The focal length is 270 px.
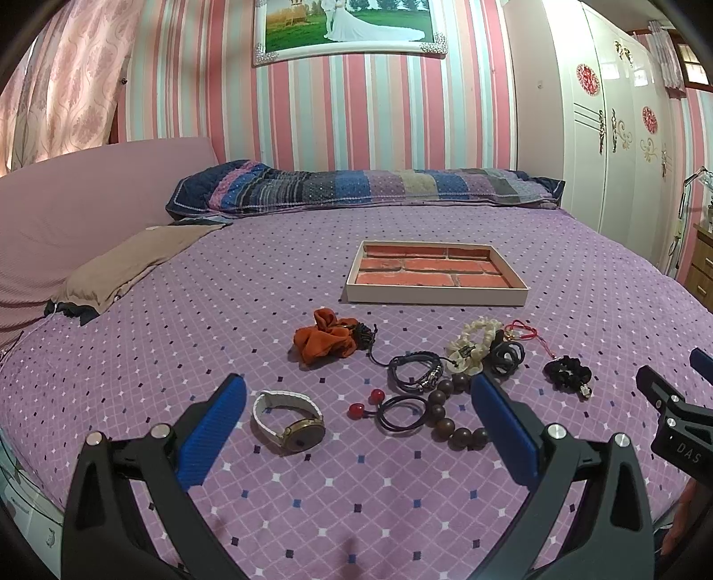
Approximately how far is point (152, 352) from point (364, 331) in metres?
0.352

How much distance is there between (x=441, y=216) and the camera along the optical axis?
1.059 m

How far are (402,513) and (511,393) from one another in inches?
7.32

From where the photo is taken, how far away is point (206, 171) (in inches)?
56.17

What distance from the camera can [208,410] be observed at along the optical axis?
0.257ft

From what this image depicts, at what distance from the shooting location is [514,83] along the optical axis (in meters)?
1.363

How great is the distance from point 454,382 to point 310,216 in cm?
100.6

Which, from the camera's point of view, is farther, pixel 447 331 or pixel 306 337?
pixel 447 331

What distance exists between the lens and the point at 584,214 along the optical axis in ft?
4.023

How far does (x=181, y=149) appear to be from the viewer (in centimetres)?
132.7

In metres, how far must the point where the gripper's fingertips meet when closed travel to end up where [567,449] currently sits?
0.100

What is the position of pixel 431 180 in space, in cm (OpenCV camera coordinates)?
(36.8, -55.8, 125.3)

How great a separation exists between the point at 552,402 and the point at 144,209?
162.0 centimetres

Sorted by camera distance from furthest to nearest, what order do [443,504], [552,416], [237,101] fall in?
[237,101], [552,416], [443,504]

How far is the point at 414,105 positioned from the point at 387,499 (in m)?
2.042

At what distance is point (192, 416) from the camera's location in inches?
2.89

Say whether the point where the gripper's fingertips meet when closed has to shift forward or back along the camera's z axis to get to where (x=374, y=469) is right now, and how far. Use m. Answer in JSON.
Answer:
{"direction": "forward", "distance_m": 0.086}

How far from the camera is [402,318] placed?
43.2 cm

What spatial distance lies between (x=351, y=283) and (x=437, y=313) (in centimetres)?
15.5

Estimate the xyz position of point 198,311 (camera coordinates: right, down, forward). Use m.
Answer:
(-0.310, 0.036, 0.474)

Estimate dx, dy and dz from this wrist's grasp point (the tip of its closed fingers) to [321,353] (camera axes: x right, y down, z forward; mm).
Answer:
(-43, 39, 195)

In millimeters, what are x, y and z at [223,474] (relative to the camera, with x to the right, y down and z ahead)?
(-131, 180, 203)

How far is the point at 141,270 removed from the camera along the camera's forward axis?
66.2 centimetres

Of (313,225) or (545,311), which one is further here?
(313,225)

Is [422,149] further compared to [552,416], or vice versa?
[422,149]

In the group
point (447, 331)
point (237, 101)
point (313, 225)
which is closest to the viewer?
point (447, 331)

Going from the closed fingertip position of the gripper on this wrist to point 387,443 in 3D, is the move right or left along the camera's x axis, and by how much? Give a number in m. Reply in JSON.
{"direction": "right", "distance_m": 0.030}
